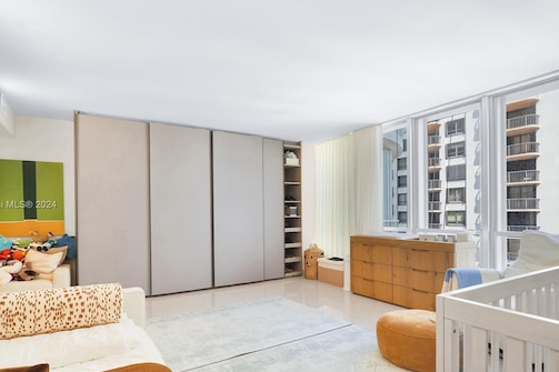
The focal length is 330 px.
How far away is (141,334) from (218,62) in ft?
6.93

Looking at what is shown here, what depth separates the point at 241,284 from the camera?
198 inches

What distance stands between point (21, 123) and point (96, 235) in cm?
169

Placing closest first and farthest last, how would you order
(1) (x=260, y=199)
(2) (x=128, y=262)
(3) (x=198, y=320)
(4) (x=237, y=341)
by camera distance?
(4) (x=237, y=341) → (3) (x=198, y=320) → (2) (x=128, y=262) → (1) (x=260, y=199)

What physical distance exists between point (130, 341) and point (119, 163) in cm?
306

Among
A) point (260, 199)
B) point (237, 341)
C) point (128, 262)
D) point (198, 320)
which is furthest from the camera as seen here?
point (260, 199)

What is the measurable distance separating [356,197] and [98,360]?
4.11 metres

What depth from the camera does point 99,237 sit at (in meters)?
3.99

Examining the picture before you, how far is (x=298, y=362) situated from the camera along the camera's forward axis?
7.92 feet

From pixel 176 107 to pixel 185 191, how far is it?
123 centimetres

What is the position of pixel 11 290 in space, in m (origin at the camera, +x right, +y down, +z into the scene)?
(-2.57, 1.00, 3.06)

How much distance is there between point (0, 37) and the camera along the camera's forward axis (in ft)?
7.66

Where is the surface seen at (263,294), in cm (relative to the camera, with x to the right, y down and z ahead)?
(-22, 149, 444)

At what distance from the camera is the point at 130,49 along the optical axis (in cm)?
255

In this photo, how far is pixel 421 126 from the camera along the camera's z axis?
14.6 feet

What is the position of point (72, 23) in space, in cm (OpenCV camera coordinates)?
(-135, -106, 220)

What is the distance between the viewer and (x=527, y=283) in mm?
1562

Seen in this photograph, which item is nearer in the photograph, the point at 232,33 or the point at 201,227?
the point at 232,33

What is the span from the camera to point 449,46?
2556 mm

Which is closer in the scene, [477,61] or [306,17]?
[306,17]

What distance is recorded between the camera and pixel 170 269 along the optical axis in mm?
4421

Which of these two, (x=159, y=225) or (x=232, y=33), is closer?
(x=232, y=33)

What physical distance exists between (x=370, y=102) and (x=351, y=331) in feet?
8.05
